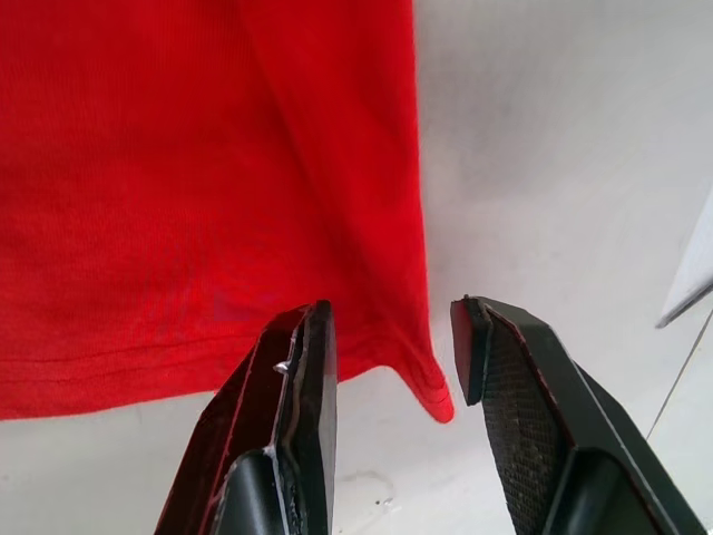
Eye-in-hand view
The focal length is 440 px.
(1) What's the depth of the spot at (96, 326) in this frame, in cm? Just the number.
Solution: 9.2
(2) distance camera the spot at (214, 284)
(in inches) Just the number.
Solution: 3.7
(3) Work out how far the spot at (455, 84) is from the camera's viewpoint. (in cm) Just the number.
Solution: 8.3
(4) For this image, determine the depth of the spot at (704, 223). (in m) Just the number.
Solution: 0.123
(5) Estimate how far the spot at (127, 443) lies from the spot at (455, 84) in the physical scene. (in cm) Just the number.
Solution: 11.5
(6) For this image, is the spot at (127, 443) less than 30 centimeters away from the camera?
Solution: yep
